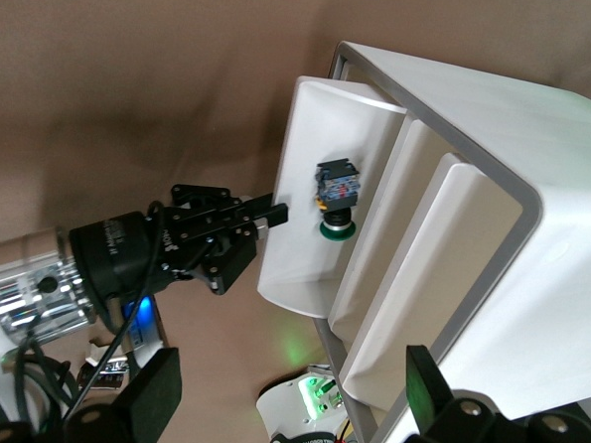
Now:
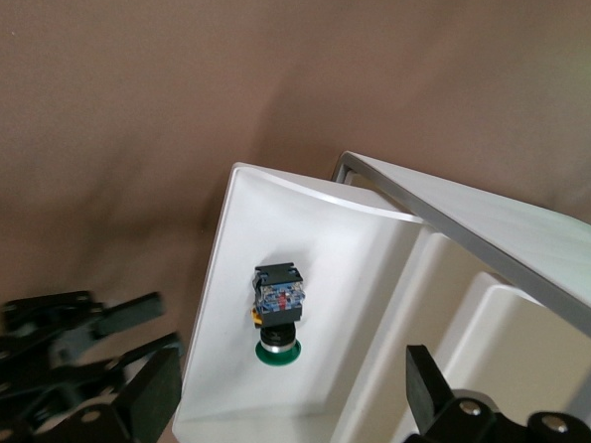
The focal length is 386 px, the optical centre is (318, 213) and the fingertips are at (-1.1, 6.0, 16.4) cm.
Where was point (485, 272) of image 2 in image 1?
[450, 153]
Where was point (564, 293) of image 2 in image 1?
[504, 167]
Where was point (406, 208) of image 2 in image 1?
[392, 97]
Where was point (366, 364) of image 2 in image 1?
[362, 235]
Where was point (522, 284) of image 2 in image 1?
[475, 161]
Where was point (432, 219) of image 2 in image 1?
[411, 106]
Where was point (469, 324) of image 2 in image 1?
[436, 198]
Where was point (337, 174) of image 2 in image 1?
[334, 65]
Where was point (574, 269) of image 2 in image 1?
[529, 146]
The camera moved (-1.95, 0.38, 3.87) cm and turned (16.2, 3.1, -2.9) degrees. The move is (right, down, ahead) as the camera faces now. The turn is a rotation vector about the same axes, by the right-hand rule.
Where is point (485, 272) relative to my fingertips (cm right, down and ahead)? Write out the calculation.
Match in image 1: (450, 153)
Lens distortion: small
With the camera's turn undone = (450, 153) rotated by (-16.2, -3.1, 2.9) degrees = (427, 269)
Parallax in x = 427 - 485 = -58 px
Pixels from centre = 427 - 318 = 109 px
Depth = (focal length · move right - pixels from centre · move ahead) / parallax = (386 · (-1.95) - 109 · 3.87) / (-58) = (-752.7 - 421.83) / (-58) = -1174.53 / (-58) = 20.3 cm
Right of the camera = (x - centre x) · depth / focal length = (485 - 318) · 20.3 / 386 = 8.8 cm
Down from the camera = (y - centre y) · depth / focal length = (272 - 213) · 20.3 / 386 = 3.1 cm
From the fingertips = (right, down, depth) - fingertips = (8.8, 3.1, 20.3) - (-1.1, 6.0, 16.4) = (9.9, -2.9, 3.9) cm
Between the fingers? no
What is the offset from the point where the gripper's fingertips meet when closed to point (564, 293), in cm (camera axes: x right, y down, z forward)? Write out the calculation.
Match in image 1: (504, 167)
Lens distortion: small
With the camera's turn undone = (504, 167) rotated by (-16.2, -3.1, 2.9) degrees = (480, 286)
Parallax in x = 480 - 564 = -84 px
Pixels from centre = 480 - 318 = 162 px
Depth = (focal length · move right - pixels from centre · move ahead) / parallax = (386 · (-1.95) - 162 · 3.87) / (-84) = (-752.7 - 626.94) / (-84) = -1379.64 / (-84) = 16.4 cm
Right of the camera ≈ 10.6 cm
Down from the camera ≈ 3.5 cm
From the fingertips = (right, down, depth) - fingertips = (10.6, 3.5, 16.4) - (-1.1, 6.0, 16.4) = (11.7, -2.5, 0.0) cm
Between the fingers? no
